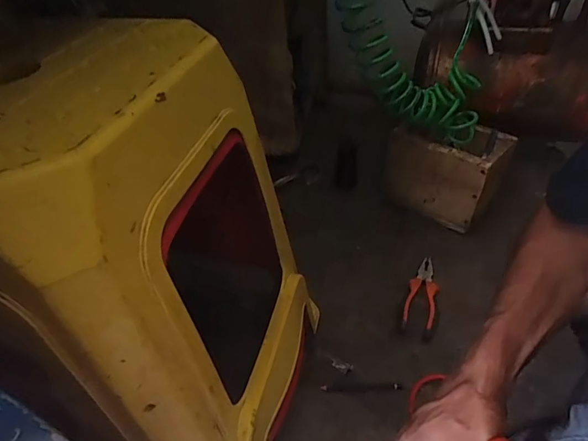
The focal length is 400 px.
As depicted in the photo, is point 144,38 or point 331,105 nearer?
point 144,38

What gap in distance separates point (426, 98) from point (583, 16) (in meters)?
0.455

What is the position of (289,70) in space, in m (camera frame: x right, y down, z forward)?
(-0.009, -0.302, 0.804)

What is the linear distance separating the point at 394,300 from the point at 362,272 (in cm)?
7.7

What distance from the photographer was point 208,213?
70.1 centimetres

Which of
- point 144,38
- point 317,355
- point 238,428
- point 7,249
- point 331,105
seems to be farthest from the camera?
point 331,105

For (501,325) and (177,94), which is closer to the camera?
(177,94)

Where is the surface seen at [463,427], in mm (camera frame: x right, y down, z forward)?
(121, 147, 285)

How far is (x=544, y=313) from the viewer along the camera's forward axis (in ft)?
1.127

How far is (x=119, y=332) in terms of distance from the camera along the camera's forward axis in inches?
9.79

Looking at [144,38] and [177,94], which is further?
[144,38]

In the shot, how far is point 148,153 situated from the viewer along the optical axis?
0.832 ft

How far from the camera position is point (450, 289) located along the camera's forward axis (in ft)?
2.323

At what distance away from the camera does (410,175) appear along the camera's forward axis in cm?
85.9

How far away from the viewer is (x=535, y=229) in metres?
0.384

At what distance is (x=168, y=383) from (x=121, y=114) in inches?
7.54

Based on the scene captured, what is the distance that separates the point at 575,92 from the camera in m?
0.778

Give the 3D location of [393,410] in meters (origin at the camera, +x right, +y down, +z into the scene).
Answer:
(0.141, 0.269, 0.566)

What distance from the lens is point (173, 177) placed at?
10.99 inches

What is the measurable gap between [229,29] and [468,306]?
2.147 ft

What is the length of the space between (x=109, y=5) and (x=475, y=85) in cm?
69.7

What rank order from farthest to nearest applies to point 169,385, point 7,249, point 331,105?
point 331,105
point 169,385
point 7,249

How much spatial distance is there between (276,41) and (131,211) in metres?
0.581
